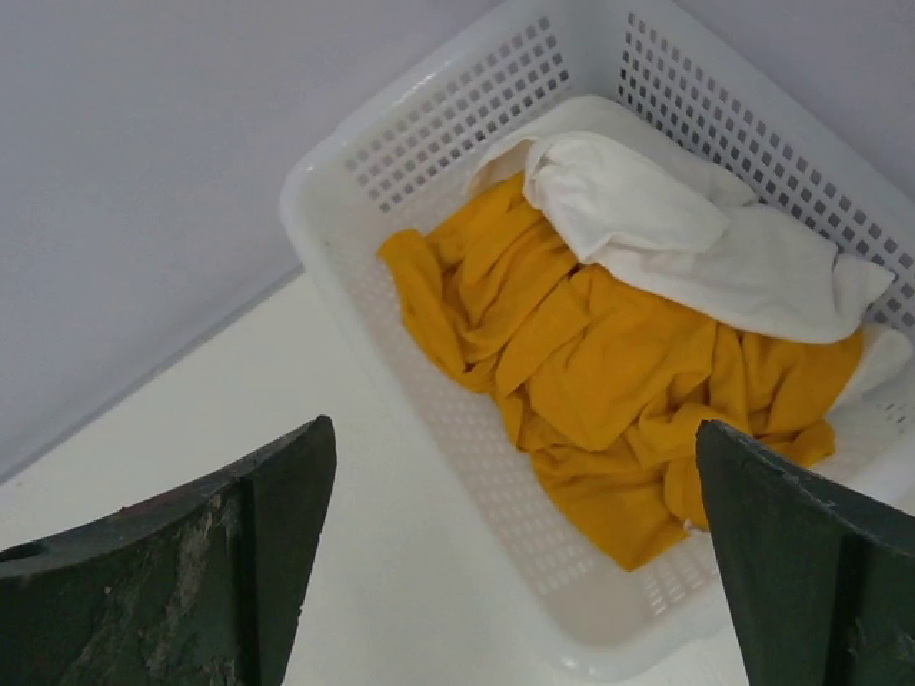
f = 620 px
Question: Using clock directions with 12 straight ahead, is the crumpled orange t-shirt seen at (x=596, y=372) nearer 9 o'clock or 3 o'clock for someone behind the camera facing the same way?
Answer: 3 o'clock

Question: Would the white t-shirt seen at (x=682, y=236) get closer to the centre if the camera's view shifted left?
Answer: no

